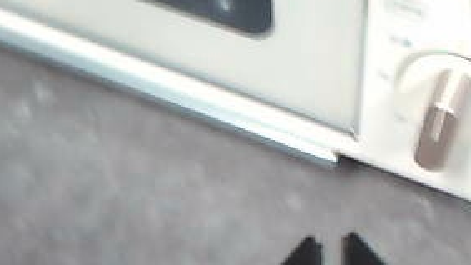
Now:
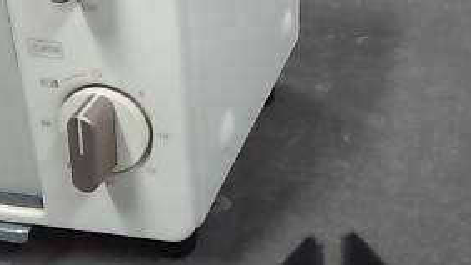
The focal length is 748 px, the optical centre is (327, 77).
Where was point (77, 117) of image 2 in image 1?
[440, 105]
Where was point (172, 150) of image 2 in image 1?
out of view
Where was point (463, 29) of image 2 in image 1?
out of view
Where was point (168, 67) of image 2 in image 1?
out of view
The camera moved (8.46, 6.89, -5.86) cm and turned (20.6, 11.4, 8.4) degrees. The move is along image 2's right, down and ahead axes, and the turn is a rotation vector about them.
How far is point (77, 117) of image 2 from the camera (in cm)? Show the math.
Match in image 1: (440, 105)
Lens distortion: small
Corrected for the turn = (440, 105) rotated by (-20.6, -11.4, -8.4) degrees = (316, 381)
Disparity in y = 381 - 117 = 264 px
Pixels from centre = 381 - 77 = 304 px
Depth = (focal length * move down - pixels from centre * move ahead) / disparity = (748 * 6.89 - 304 * (-5.86)) / 264 = (5153.72 - (-1781.44)) / 264 = 6935.16 / 264 = 26.3 cm
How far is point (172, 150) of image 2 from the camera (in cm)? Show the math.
Match in image 1: out of view, so can't triangulate
Depth: about 28.4 cm
